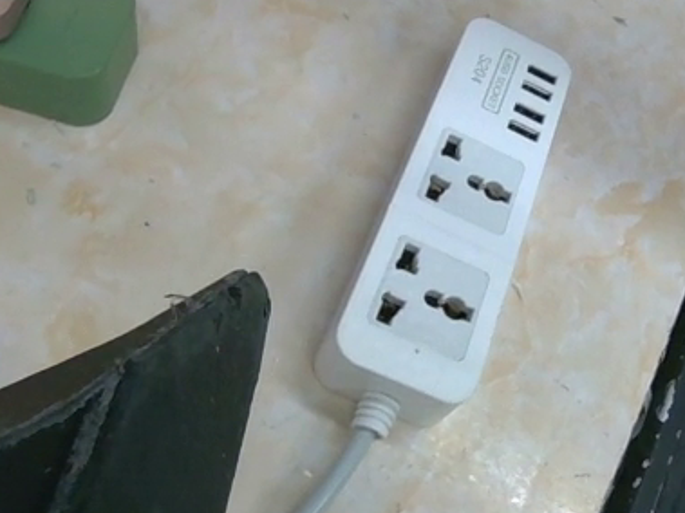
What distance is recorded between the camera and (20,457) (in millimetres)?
81

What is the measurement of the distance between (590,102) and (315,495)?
0.214 metres

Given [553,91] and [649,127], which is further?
[649,127]

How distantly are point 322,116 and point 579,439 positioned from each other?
0.158 metres

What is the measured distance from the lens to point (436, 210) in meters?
0.270

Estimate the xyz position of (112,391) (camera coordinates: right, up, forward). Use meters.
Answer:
(-0.026, -0.015, 0.098)

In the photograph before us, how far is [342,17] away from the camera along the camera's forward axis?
1.099 feet

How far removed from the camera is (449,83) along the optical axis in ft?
0.966

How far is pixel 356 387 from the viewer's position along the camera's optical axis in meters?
0.258

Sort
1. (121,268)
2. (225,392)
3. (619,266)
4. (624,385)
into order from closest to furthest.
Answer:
(225,392)
(121,268)
(624,385)
(619,266)

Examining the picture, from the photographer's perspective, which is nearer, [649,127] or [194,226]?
[194,226]

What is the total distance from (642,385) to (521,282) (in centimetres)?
6.2

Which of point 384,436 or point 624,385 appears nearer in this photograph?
point 384,436

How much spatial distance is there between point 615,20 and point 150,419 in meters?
0.342

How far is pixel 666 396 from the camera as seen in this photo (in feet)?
0.964

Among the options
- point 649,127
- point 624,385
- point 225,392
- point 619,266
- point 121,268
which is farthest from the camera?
point 649,127

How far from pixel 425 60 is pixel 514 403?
0.151m

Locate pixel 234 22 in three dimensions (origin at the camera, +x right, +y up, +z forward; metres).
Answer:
(-0.043, 0.095, 0.321)

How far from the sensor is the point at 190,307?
0.422 ft

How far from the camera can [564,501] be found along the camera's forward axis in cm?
27.1

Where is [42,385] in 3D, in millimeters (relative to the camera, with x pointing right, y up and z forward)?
(-34, -15, 101)

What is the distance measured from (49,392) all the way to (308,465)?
0.560ft

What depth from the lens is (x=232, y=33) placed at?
31.9 centimetres
